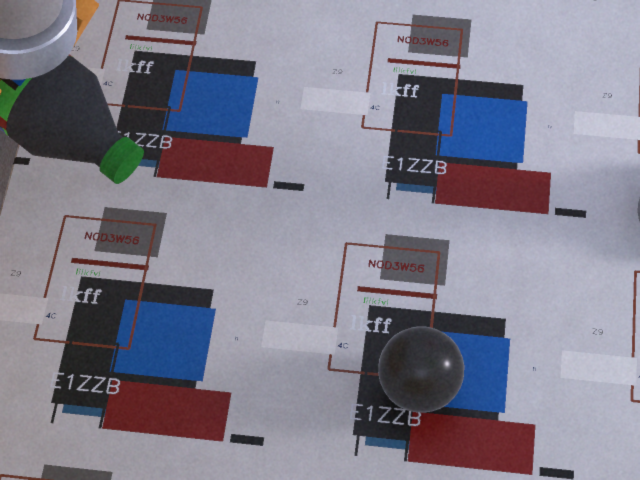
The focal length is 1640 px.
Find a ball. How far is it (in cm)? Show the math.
Location: (421, 369)
Endpoints: (421, 326), (421, 412)
Size in the image = 412 - 326 = 86 px
True size ≈ 6.6 cm
Depth = focal length * true size / size in the image = 1640 * 6.6 / 86 = 125.9 cm
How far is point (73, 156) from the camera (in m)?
1.10
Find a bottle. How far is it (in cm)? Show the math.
Location: (67, 120)
Endpoints: (18, 79), (134, 170)
Size in the image = sqrt((134 - 18)^2 + (170 - 79)^2) = 147 px
True size ≈ 9.8 cm
Depth = focal length * true size / size in the image = 1640 * 9.8 / 147 = 109.3 cm
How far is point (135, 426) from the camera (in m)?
1.28
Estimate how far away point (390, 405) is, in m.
1.29
